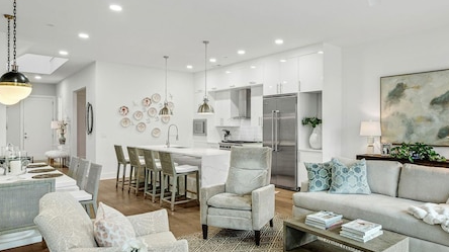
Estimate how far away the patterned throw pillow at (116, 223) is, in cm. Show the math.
Opposite edges: (102, 202), (102, 247)
Real size ~ 27.3 cm
Size in the image = 247 - 202 = 45 px
Focal length ~ 310 px
Depth = focal length * real size / size in the image = 310 * 27.3 / 45 = 188.1 cm
